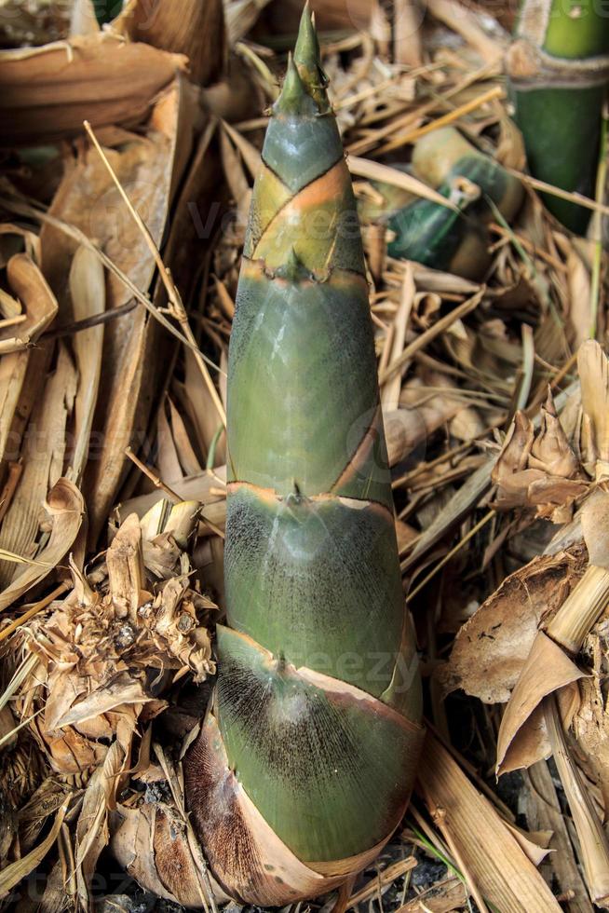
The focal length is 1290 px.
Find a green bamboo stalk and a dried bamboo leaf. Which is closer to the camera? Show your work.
Green bamboo stalk: at (308, 543), depth: about 35.5 cm
Dried bamboo leaf: at (138, 262), depth: about 50.3 cm
Comparison: 35.5 < 50.3
Closer to the camera: green bamboo stalk
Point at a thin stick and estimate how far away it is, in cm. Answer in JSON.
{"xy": [165, 279], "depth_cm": 46.9}
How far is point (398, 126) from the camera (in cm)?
61.6
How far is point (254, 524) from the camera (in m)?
0.365
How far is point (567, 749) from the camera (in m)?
0.412
